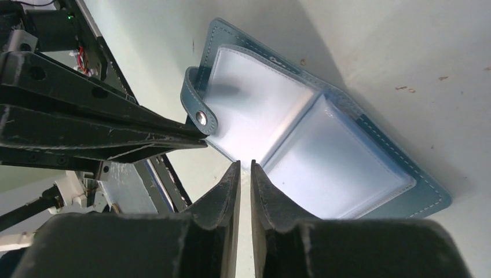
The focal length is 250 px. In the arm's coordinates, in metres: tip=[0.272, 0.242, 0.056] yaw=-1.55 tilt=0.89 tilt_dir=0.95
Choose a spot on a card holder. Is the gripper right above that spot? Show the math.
Card holder: at (287, 121)
Spot straight below the gripper: (272, 153)
Gap right in the image ~ 0.011 m
Gap up in the image ~ 0.025 m
Image right, in the arm's axes = (cos(yaw), sin(yaw)) = (cos(-1.55), sin(-1.55)) = (0.021, -1.000)
Image up, in the arm's axes = (-sin(yaw), cos(yaw)) = (1.000, 0.021)
Move = gap right * image right + gap up * image up = 0.011 * (0.021, -1.000) + 0.025 * (1.000, 0.021) = (0.025, -0.010) m
Goal = tip + move = (0.272, 0.242) + (0.025, -0.010) = (0.297, 0.232) m
Distance to move = sqrt(0.025**2 + (-0.010)**2) = 0.027 m
Lined up (within 0.02 m)? 0.027 >= 0.02, so no
